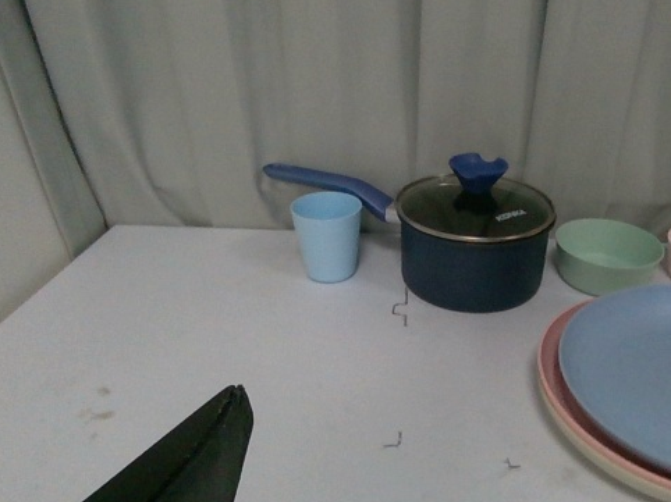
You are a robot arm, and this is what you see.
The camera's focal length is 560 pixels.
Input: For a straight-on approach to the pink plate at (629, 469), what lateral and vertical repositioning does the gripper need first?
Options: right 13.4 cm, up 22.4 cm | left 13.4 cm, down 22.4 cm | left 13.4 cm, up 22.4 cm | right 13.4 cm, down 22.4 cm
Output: right 13.4 cm, down 22.4 cm
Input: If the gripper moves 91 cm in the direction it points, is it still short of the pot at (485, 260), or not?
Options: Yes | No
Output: No
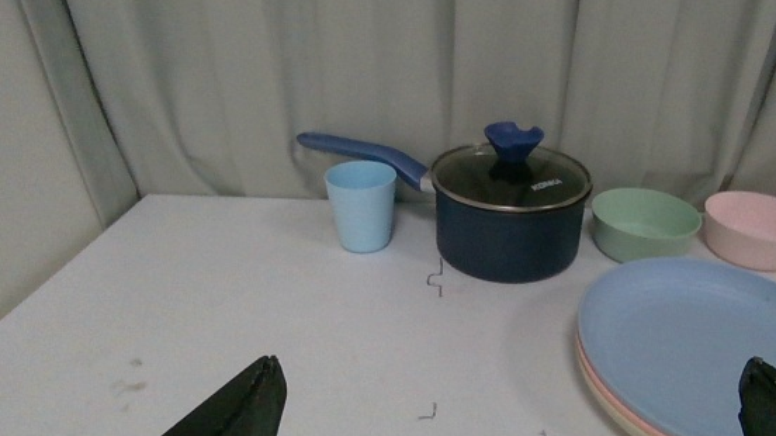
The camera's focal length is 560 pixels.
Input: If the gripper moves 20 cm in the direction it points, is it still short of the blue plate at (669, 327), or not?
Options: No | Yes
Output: Yes
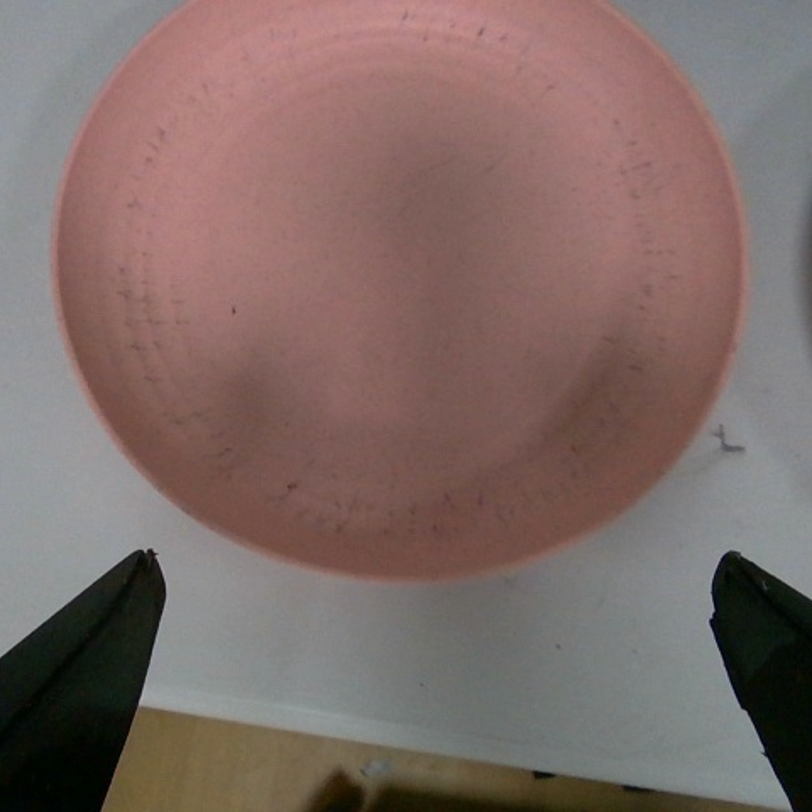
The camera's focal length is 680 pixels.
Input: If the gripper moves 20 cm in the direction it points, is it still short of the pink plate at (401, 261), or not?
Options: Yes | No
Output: No
